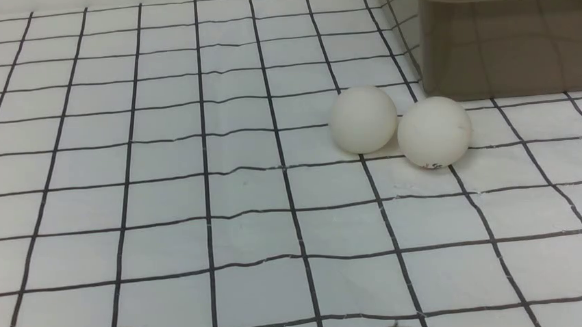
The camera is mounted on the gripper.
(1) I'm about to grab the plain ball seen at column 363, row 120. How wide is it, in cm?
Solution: ~4 cm
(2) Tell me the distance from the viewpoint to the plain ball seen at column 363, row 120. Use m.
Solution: ~0.36 m
